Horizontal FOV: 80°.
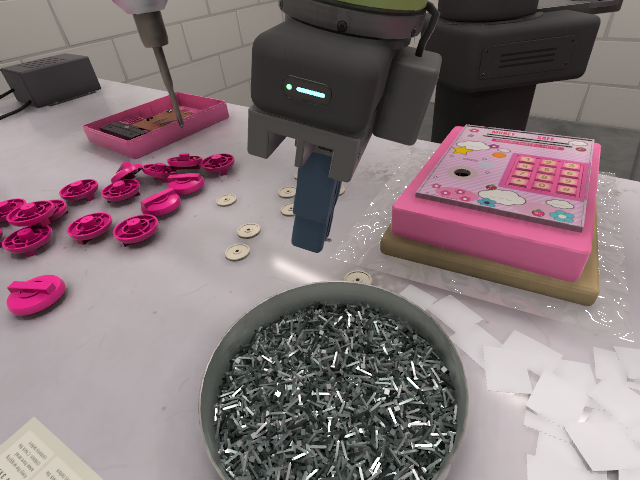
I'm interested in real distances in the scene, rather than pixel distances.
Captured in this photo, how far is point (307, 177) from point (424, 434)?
0.478 ft

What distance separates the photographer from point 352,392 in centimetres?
21.3

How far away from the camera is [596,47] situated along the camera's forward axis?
204.1cm

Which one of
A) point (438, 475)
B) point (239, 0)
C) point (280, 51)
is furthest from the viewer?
point (239, 0)

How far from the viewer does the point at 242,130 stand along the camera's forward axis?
0.588m

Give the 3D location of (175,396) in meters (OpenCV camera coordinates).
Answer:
(-0.090, 0.097, 0.238)

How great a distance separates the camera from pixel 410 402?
0.207 meters

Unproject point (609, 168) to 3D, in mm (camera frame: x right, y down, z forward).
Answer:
(1393, -344, 1839)

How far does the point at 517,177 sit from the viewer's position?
31.6 cm

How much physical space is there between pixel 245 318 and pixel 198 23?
8.708ft

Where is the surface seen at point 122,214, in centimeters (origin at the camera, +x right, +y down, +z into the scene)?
(-21.7, -2.8, 41.9)

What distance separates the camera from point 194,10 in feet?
7.670

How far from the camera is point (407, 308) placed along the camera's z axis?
0.796 ft

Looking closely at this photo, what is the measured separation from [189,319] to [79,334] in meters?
0.082

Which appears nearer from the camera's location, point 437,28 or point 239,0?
point 437,28

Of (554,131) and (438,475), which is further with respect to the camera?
(554,131)

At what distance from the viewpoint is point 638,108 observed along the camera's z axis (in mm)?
2070

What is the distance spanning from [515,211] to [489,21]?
451 millimetres

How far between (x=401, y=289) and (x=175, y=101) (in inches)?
7.92

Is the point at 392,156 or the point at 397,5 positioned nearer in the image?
the point at 397,5

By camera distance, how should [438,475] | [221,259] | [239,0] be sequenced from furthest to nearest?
[239,0], [221,259], [438,475]

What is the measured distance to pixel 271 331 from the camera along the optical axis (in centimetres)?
25.3

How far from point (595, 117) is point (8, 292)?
9.014 ft
